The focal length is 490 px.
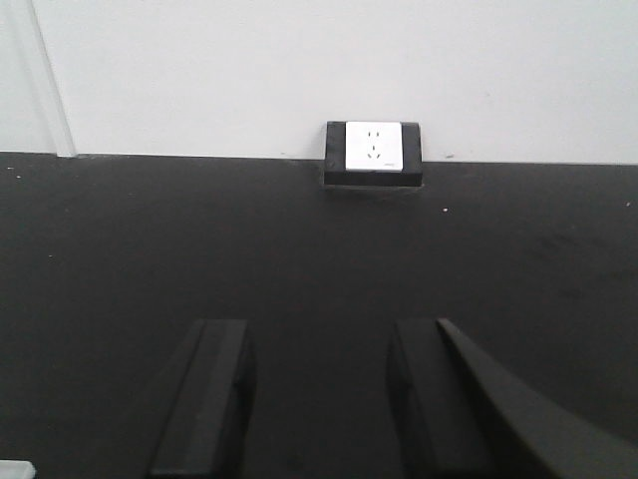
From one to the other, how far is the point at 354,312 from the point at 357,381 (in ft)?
0.290

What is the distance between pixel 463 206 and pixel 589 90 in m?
0.268

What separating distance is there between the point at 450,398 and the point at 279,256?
51.5 centimetres

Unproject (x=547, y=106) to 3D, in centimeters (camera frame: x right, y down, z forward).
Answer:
(34.7, -17.8, 75.4)

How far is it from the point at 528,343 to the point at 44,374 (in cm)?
45.4

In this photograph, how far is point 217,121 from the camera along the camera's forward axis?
79.2 cm

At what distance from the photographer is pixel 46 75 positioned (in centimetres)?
75.7

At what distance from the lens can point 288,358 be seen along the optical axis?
46.5 cm

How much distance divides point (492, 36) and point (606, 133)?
247 millimetres

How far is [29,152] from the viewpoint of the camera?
833 millimetres

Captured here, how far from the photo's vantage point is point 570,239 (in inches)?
24.63

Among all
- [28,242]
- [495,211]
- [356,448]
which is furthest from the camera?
[495,211]

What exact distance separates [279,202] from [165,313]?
0.249 metres

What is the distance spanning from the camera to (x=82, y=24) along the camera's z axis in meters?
0.716

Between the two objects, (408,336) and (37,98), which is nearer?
(408,336)

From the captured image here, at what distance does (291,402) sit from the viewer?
42.5cm

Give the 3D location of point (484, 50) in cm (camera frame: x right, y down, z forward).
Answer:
(23.8, -24.9, 71.3)

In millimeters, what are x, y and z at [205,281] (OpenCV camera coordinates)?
(-129, 67, 559)

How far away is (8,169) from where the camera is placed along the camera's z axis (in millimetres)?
783

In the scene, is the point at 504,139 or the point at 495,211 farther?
the point at 504,139

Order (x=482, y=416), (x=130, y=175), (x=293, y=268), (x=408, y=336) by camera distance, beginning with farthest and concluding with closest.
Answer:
(x=130, y=175) → (x=293, y=268) → (x=408, y=336) → (x=482, y=416)

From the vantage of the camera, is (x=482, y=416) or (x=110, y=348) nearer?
(x=482, y=416)

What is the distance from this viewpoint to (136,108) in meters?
0.785
